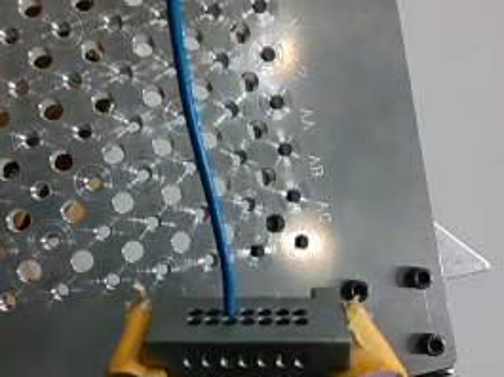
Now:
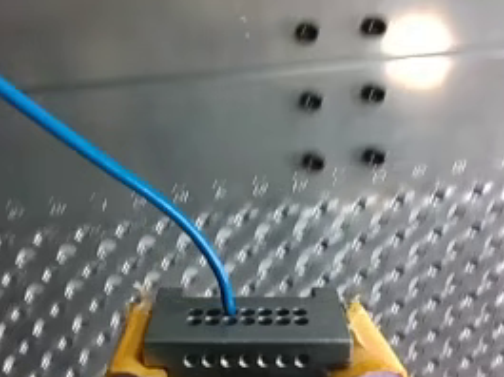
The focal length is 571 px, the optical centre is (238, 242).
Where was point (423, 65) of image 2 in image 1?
out of view
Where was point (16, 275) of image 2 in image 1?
out of view
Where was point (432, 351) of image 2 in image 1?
out of view
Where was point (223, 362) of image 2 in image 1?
moved
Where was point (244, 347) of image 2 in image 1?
moved
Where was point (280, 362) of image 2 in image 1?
moved
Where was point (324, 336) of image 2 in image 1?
moved
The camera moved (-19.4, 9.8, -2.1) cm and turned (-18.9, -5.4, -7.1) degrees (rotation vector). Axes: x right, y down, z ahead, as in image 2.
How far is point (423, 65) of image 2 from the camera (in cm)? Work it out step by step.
Match in image 1: out of view, so can't triangulate
Depth ≈ 26.8 cm
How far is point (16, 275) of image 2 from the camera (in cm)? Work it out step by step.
Match in image 1: out of view, so can't triangulate
Depth ≈ 28.9 cm
